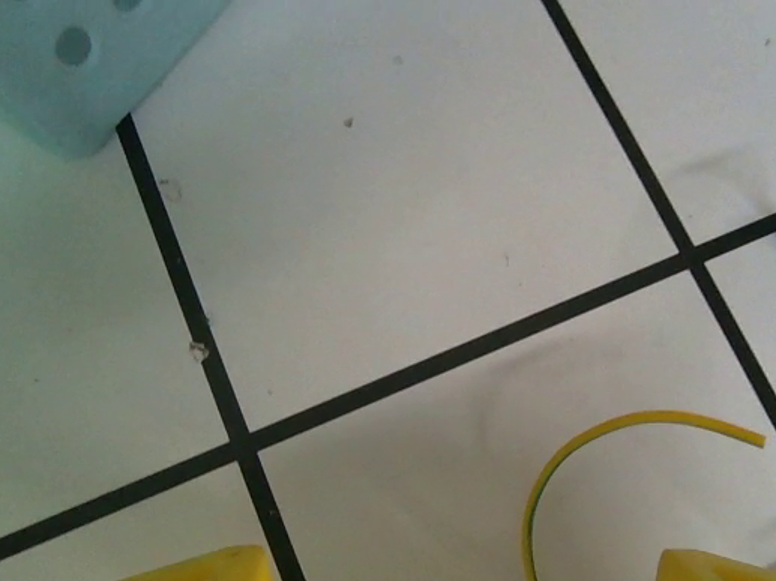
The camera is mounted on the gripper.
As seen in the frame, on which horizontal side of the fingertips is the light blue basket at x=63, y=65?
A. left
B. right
A
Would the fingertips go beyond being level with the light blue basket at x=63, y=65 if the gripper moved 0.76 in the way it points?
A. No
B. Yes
A
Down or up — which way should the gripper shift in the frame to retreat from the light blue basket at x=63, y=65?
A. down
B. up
A
